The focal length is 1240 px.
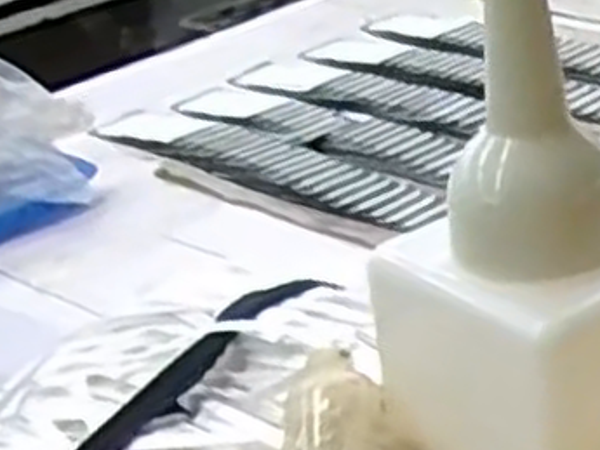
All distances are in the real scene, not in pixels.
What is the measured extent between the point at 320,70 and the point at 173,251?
0.489 metres

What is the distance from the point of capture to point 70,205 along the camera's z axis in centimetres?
122.8

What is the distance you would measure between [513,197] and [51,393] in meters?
0.345

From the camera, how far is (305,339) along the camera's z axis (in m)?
0.759

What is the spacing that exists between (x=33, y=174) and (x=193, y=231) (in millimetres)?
174

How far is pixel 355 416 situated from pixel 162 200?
1.948ft

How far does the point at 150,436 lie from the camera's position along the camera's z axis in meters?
0.725

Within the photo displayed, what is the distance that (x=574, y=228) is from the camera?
2.010 feet

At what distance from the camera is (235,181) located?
1.251 metres

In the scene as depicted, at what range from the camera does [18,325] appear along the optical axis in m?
1.024

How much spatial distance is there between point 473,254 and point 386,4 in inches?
46.22

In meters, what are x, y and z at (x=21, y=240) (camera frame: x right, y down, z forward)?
(-0.244, 0.014, 1.181)

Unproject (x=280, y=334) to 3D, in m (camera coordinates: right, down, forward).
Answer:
(-0.010, 0.065, 0.755)

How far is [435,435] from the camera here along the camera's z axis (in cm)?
67.1

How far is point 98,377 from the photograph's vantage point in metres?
0.811

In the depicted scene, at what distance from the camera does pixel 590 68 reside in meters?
1.361

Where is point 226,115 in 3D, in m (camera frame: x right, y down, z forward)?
(-0.080, -0.125, 1.457)

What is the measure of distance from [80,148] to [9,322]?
0.362 metres
